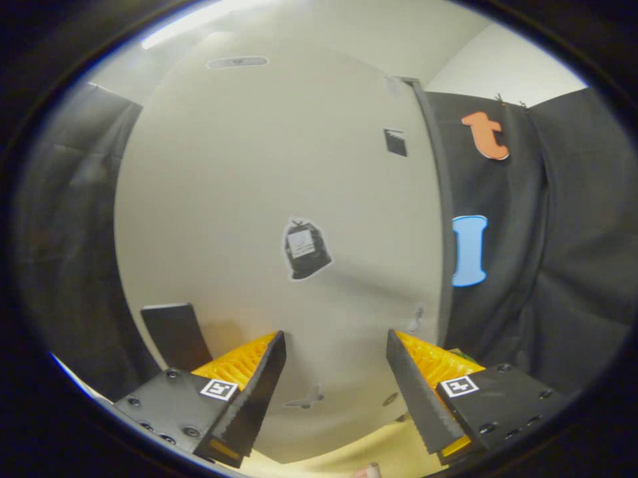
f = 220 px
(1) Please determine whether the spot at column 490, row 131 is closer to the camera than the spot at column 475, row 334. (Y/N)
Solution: Y.
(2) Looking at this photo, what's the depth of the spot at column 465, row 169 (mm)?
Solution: Around 605 mm.
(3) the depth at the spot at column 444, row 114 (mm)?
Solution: Around 600 mm.
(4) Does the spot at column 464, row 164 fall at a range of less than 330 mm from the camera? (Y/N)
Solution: N.
